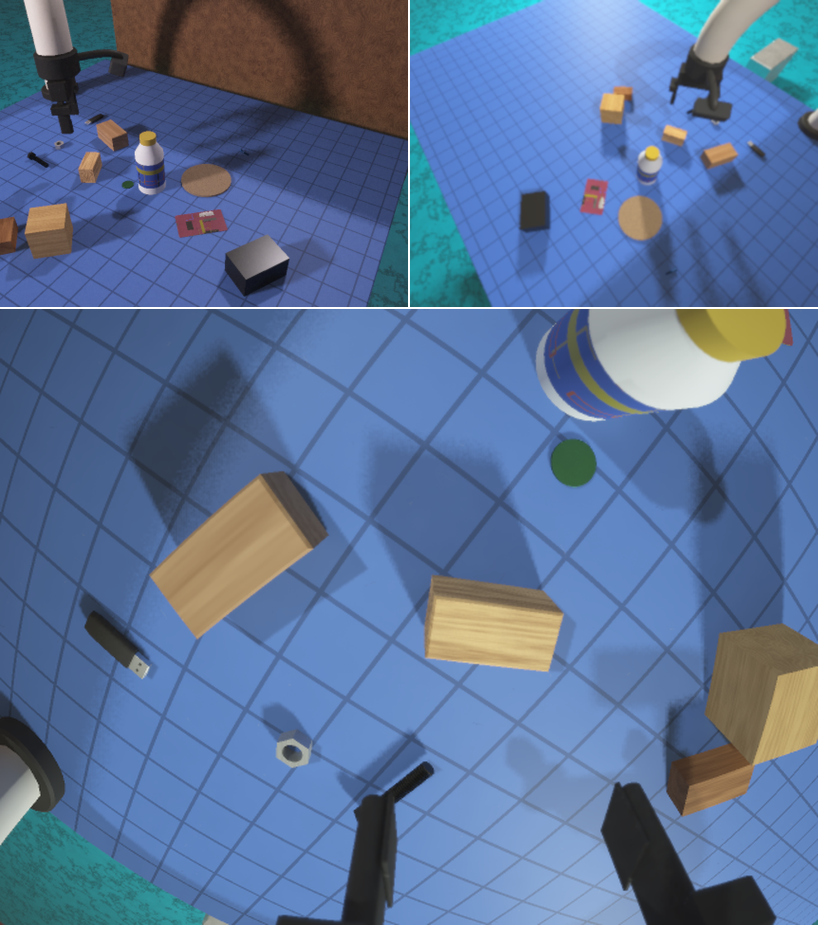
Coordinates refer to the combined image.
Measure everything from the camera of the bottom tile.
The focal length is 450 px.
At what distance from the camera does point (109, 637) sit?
8.91 inches

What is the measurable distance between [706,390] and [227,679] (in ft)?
0.857

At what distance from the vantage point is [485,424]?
193 mm

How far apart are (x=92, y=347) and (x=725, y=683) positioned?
419mm

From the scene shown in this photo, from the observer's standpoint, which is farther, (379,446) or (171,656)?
(171,656)

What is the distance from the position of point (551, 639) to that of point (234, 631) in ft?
0.537

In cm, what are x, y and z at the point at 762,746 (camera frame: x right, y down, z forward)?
(19.6, 7.2, 18.6)

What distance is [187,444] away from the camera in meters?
0.197

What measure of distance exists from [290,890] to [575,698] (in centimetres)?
27.2

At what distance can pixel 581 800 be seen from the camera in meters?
0.269

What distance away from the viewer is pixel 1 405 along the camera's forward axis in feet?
0.596

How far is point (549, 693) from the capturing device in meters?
0.240

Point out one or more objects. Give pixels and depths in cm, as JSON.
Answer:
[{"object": "cube", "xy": [770, 691], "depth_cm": 17.7}, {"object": "block", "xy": [490, 623], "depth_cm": 18.8}, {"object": "bolt", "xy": [406, 783], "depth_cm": 25.1}, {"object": "bottle", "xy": [656, 345], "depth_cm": 9.5}, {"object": "nut", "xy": [291, 754], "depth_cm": 25.3}, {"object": "coin", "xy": [572, 463], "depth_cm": 19.5}]

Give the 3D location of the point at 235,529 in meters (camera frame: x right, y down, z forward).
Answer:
(-0.073, -0.037, 0.176)

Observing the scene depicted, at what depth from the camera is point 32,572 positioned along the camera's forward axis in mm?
221

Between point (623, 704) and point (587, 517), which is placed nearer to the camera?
point (587, 517)

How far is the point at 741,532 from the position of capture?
0.204 m

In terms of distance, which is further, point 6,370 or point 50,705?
point 50,705
